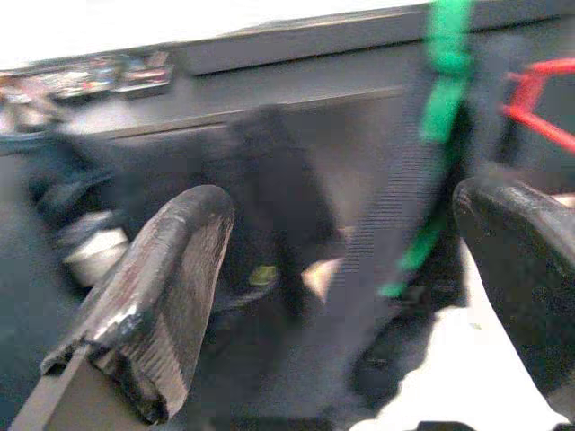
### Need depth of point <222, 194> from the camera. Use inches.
About 3.3 inches from the camera.

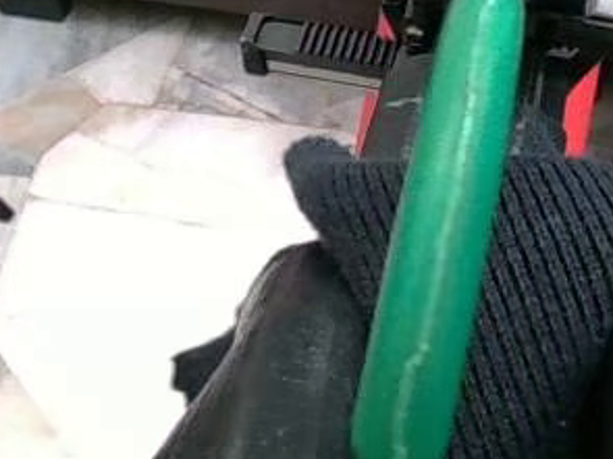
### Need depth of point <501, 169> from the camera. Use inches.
About 2.8 inches from the camera.

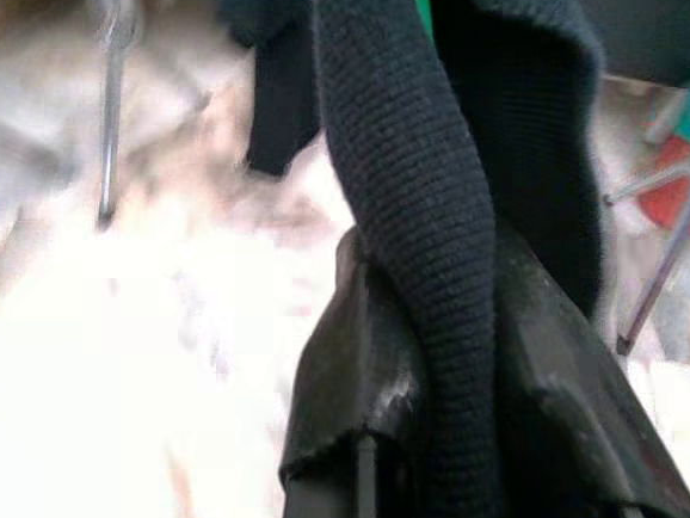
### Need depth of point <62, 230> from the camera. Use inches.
About 35.5 inches from the camera.

